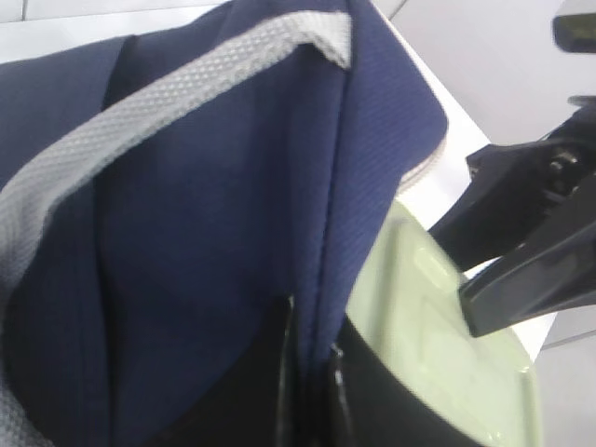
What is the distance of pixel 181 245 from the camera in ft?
0.406

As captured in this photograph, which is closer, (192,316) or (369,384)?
(369,384)

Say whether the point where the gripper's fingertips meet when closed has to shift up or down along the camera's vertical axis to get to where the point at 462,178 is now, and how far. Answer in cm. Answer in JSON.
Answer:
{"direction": "up", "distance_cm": 7.6}

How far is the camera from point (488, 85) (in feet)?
2.523

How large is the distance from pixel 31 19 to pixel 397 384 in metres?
0.463

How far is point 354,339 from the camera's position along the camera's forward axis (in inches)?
3.64

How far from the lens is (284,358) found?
3.37 inches

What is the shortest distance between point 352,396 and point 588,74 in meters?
0.746

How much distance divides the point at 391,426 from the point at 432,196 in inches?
22.85

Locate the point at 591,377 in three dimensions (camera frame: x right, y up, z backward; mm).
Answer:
(486, -280, -764)

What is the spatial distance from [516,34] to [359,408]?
77.5 cm

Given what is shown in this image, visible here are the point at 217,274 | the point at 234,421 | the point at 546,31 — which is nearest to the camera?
the point at 234,421

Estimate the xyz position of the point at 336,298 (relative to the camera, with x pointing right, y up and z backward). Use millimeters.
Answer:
(8, -18, -93)

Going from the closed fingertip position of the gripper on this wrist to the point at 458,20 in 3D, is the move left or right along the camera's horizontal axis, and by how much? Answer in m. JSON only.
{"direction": "right", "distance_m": 0.264}

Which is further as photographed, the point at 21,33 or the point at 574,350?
the point at 574,350

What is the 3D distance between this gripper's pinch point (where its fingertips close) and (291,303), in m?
0.018

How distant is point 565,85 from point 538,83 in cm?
3.8

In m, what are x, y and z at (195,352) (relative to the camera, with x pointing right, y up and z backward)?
(-0.028, -0.039, -0.126)

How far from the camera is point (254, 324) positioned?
12.3cm

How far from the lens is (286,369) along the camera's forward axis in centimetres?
8.3

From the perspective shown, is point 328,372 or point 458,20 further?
point 458,20

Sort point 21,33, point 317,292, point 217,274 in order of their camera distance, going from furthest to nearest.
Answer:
point 21,33, point 217,274, point 317,292

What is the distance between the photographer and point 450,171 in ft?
2.197

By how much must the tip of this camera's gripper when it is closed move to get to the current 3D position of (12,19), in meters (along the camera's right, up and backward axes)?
(-0.248, 0.195, -0.277)

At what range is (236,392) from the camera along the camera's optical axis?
75 millimetres

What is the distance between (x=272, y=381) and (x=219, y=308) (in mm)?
50

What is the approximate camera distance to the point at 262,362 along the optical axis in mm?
84
